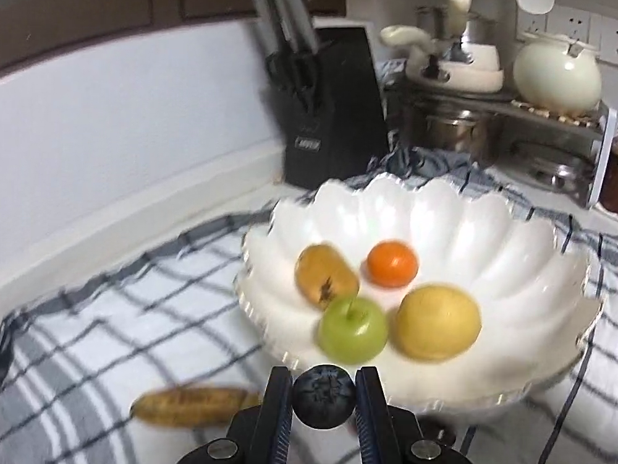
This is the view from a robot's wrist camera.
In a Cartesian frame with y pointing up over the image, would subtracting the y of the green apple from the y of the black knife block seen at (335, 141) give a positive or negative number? positive
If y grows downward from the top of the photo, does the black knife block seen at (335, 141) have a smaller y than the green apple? yes
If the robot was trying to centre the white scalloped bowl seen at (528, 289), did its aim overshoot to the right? no
